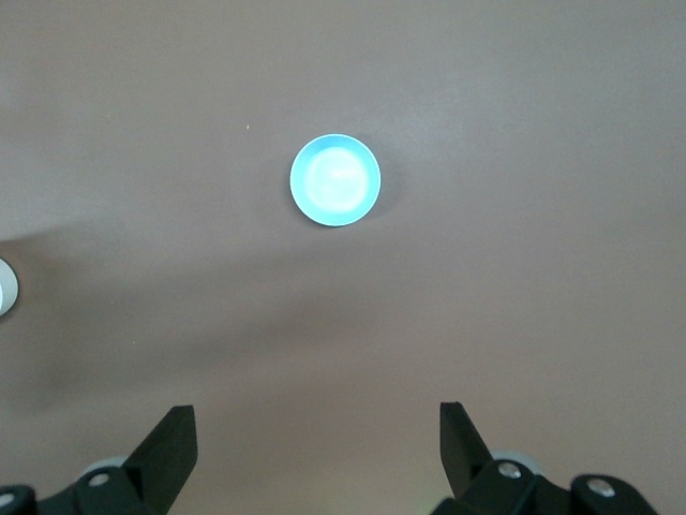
[request] What is the depth value of the spot at 535,170? Give it in cm. Reply in plain English.
[reply] 58.8 cm.
[request] Checking: how far is the spot at 48,467 from the spot at 311,453? Give it in cm. Reply in plain English.
[reply] Roughly 43.5 cm.
[request] Estimate the camera's range to the spot at 399,279. Give it in cm. Reply in plain English.
[reply] 61.7 cm or so.
[request] Estimate the distance from the camera to the spot at 210,297. Give it in cm. Reply in plain English.
[reply] Maybe 62.7 cm.
[request] If I drew a straight line from the spot at 399,279 to the spot at 376,219, how long would it be? Give it in cm. Reply in plain English.
[reply] Somewhere around 9.5 cm.
